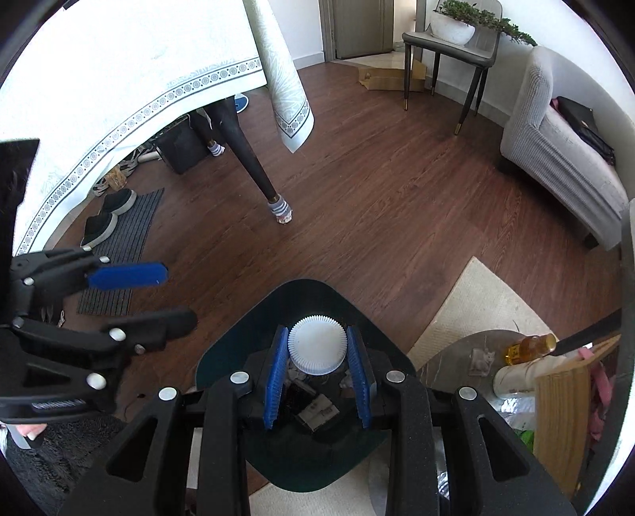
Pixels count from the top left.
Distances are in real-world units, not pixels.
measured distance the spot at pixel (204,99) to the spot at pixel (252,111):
106 cm
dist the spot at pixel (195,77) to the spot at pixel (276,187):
56 cm
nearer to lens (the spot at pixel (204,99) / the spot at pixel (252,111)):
the spot at pixel (204,99)
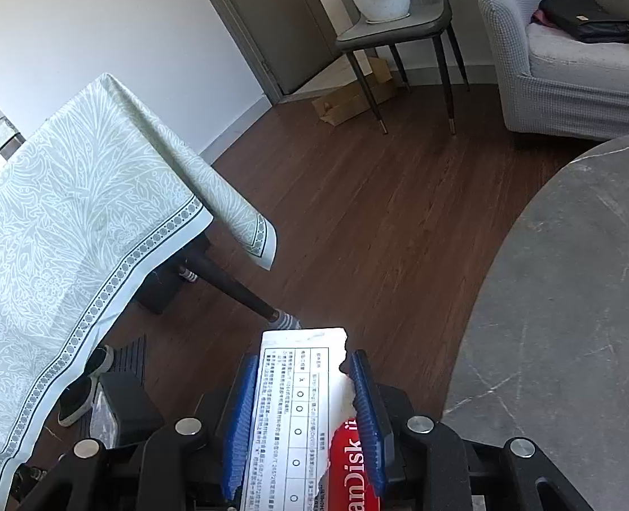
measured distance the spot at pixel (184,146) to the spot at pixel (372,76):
143 cm
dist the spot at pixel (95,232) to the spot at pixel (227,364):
58 cm
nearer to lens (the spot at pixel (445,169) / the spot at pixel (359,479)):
the spot at pixel (359,479)
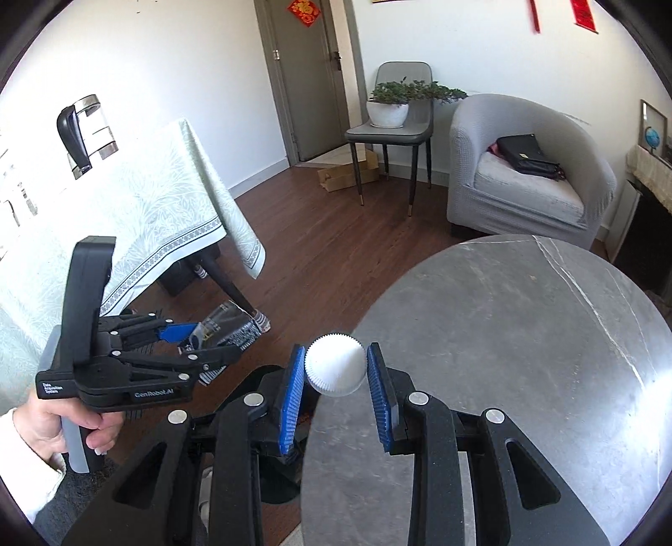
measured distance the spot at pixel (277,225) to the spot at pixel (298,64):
163 cm
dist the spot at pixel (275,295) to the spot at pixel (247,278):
20 cm
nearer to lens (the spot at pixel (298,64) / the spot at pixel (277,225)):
the spot at pixel (277,225)
